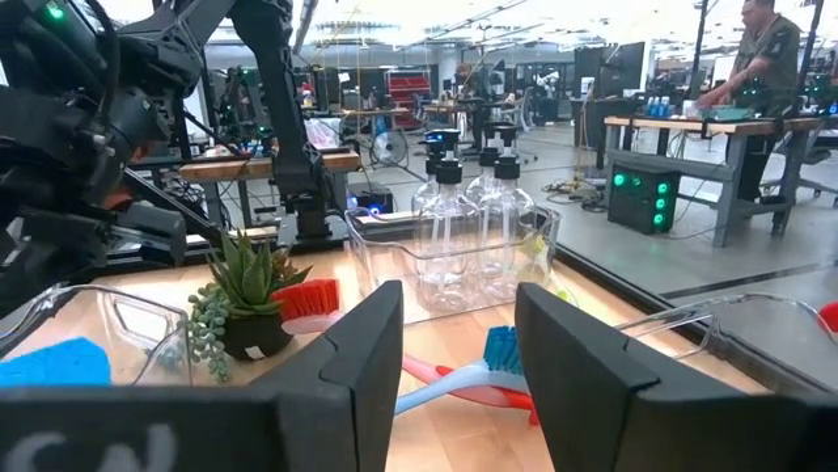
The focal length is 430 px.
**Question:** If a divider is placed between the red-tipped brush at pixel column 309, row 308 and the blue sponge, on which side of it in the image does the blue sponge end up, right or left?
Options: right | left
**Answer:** left

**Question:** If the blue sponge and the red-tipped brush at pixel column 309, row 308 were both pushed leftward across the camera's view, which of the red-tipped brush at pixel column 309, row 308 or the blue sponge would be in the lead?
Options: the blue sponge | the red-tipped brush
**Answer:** the blue sponge

